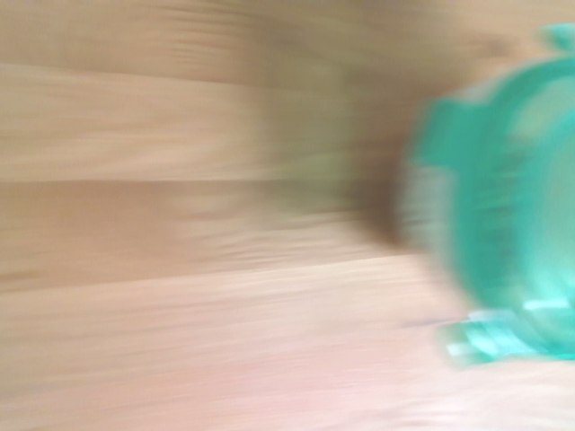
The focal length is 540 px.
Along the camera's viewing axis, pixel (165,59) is 11 inches out.
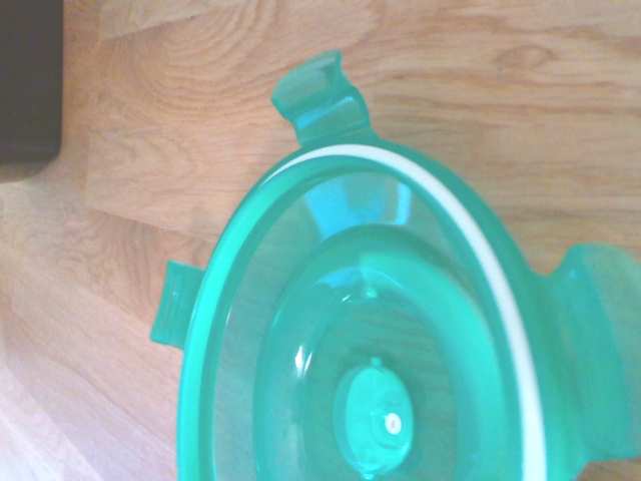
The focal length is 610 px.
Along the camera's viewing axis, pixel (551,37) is 6 inches out.
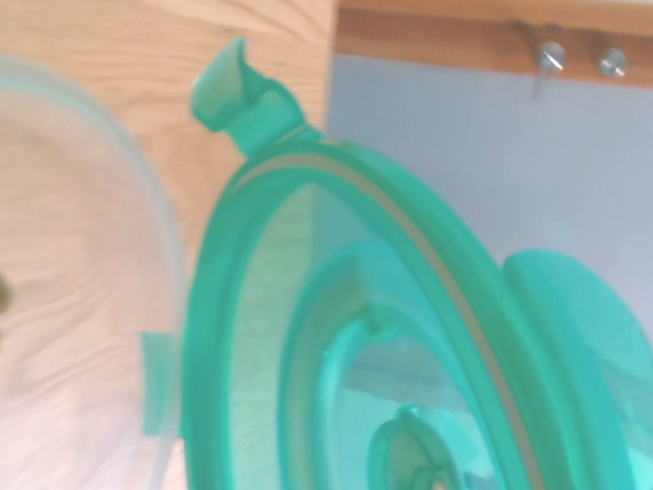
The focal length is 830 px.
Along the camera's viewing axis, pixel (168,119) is 16 inches out.
